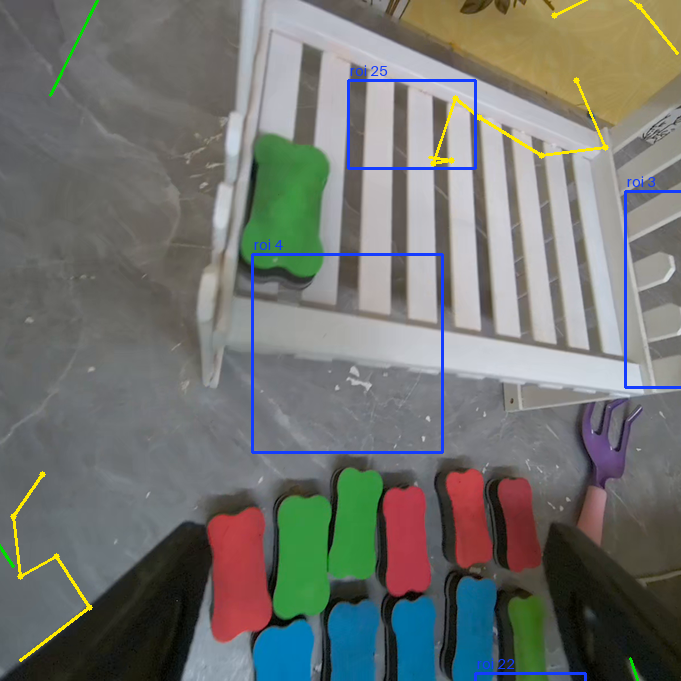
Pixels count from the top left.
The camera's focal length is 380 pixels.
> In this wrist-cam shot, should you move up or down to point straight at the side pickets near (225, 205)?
Nudge it up.
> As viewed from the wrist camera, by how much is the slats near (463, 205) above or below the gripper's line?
Roughly 4 cm up.
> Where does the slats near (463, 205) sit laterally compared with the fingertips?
Roughly 6 cm to the right.
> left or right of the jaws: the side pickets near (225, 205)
From what I can see, left.
